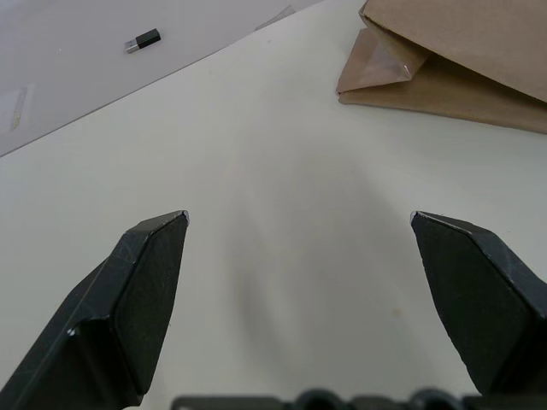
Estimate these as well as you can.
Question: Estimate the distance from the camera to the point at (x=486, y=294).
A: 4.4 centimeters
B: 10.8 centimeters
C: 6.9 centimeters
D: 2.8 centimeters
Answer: C

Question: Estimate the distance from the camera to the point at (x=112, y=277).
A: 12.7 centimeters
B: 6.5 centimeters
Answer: B

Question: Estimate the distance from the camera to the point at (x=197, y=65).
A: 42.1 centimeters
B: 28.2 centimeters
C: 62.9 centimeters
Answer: B

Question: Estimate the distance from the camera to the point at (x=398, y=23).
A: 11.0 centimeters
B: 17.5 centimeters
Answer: B

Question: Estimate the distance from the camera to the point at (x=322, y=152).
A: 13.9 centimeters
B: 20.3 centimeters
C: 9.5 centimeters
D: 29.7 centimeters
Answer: B

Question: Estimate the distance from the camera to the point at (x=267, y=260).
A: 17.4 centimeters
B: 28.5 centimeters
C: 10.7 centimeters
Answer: A

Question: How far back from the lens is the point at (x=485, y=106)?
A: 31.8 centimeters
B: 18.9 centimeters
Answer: B

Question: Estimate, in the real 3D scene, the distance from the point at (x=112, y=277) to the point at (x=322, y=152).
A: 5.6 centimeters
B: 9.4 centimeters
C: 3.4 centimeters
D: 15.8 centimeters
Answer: D

